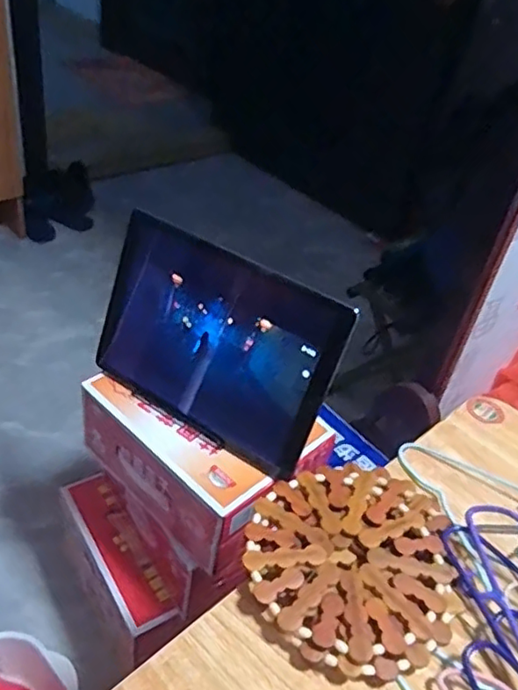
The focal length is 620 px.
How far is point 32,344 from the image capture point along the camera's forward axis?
1.47m

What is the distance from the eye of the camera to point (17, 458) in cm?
121.0

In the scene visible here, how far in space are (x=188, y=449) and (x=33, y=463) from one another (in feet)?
2.01

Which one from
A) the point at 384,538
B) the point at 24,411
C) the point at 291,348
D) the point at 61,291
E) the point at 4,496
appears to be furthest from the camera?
the point at 61,291

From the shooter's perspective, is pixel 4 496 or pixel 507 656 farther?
pixel 4 496

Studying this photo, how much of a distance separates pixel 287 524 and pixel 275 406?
0.640ft

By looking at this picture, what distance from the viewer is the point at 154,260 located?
2.401 ft

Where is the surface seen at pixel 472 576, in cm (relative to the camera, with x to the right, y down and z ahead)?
(17.1, 18.6, 51.2)

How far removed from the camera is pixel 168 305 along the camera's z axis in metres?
0.74

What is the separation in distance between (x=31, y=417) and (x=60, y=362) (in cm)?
18.5

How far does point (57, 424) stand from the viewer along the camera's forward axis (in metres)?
1.31

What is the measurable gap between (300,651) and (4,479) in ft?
2.84

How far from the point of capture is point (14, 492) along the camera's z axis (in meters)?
1.12

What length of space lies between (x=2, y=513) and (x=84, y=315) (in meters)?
0.63

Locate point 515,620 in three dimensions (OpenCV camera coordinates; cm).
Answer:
(19.7, 21.2, 49.3)

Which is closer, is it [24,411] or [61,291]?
[24,411]

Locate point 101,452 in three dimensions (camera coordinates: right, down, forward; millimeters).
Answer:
(-213, 145, 824)

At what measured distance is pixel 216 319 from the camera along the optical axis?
0.70 metres

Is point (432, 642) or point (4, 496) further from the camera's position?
point (4, 496)

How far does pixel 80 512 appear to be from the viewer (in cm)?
97.7

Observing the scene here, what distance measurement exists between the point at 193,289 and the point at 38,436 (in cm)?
71.8

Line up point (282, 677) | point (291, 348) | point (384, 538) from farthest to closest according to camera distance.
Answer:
point (291, 348), point (384, 538), point (282, 677)

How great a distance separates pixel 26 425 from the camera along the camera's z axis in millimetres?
1289
